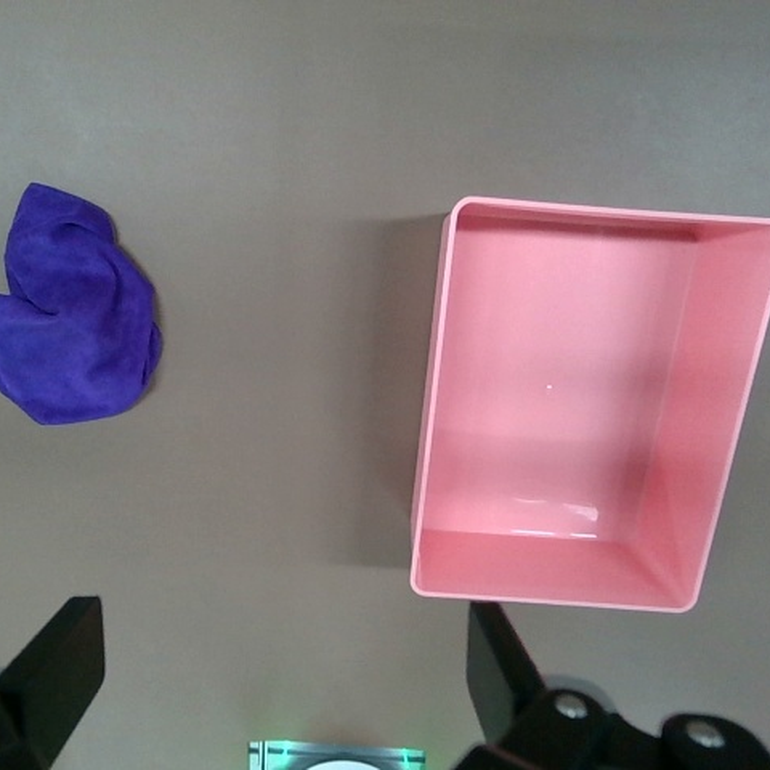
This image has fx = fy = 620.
Q: Which way is the cloth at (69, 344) from the gripper, left or right?
A: left
Q: How far ahead along the tool axis is the cloth from the TCP? A rough figure will do.
A: 38 cm
